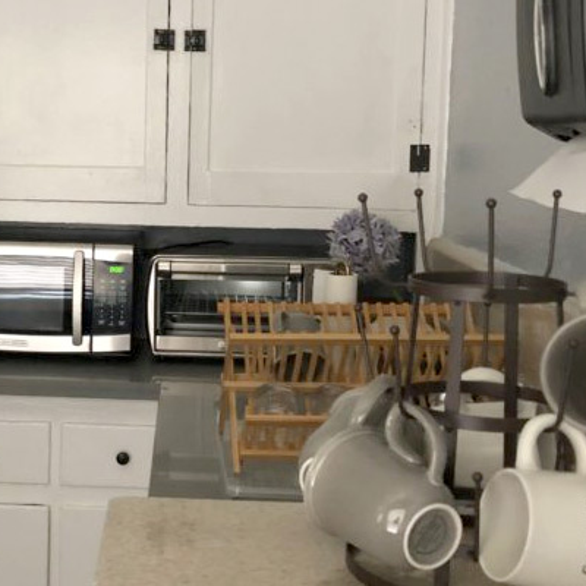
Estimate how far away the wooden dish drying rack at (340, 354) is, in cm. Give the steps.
Endpoints: (223, 363), (501, 363)
Real span ≈ 37.8 cm
Apparent span = 501 - 223 = 278 px
Focal length ≈ 1310 px
Depth = focal length · real span / apparent span = 1310 · 37.8 / 278 = 178.1 cm
